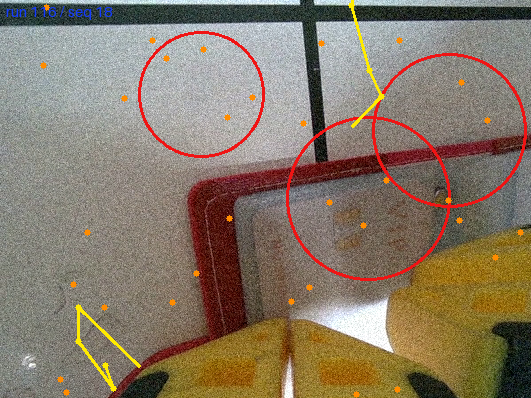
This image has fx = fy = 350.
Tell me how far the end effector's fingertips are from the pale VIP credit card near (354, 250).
The fingertips are 3.0 centimetres from the pale VIP credit card near (354, 250).

